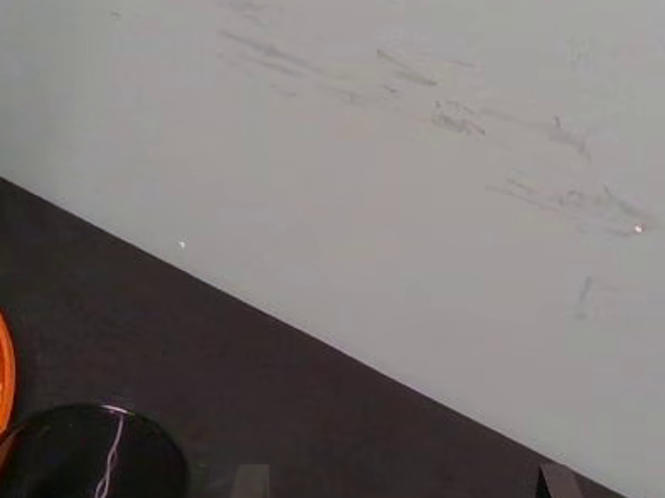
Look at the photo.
How far does the camera sit from the surface at [276, 61], in metres? Just the number. -> 0.412
farther from camera: the surface at [595, 152] or the surface at [514, 439]? -> surface at [514, 439]
What's the camera depth reading for the surface at [165, 9], in metres? Just the number. -> 0.428
For this image, determine the depth of the surface at [63, 29]. Answer in metres. Just the number. -> 0.460
Compute the depth of the surface at [581, 83] in camera coordinates. Answer in metres. Just the number. -> 0.351
dist the surface at [581, 83] to the surface at [611, 426], in metres? Just the number. -> 0.211
What's the range from the camera to the surface at [611, 426], in metres? Just the number. -> 0.399
